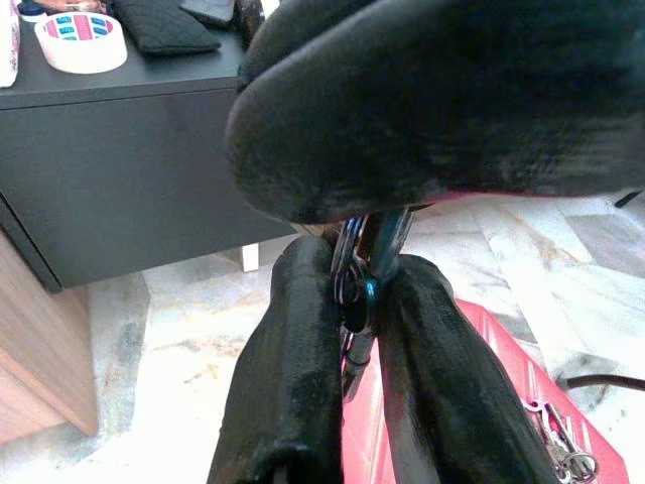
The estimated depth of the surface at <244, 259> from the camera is 97 cm.
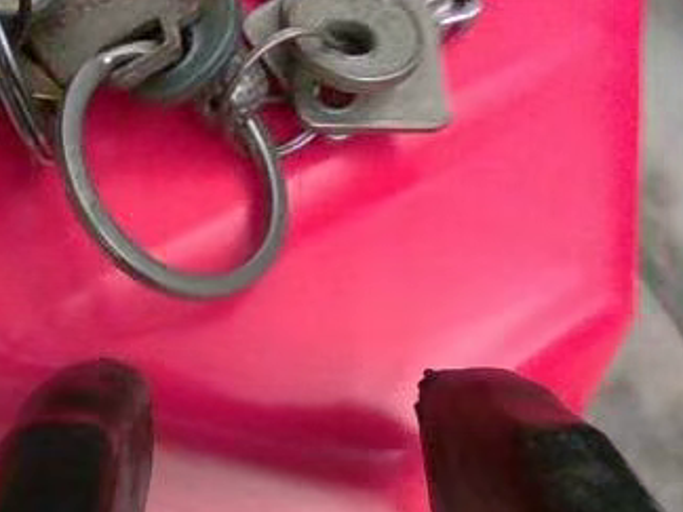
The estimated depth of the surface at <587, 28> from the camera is 16 cm.
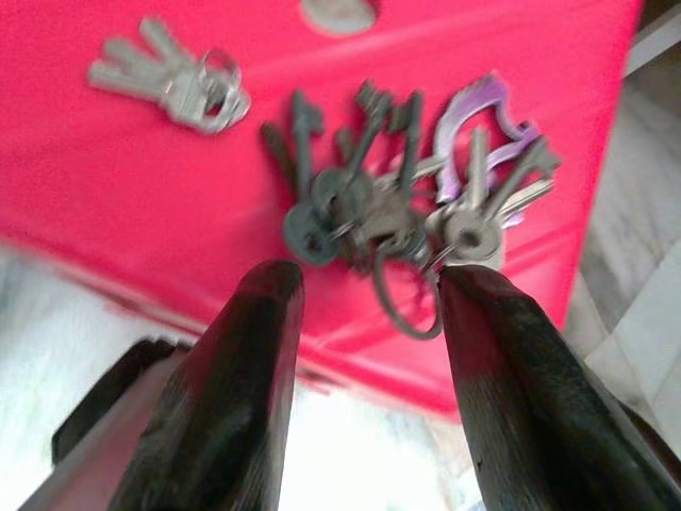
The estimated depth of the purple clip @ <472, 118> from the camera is 17 cm.
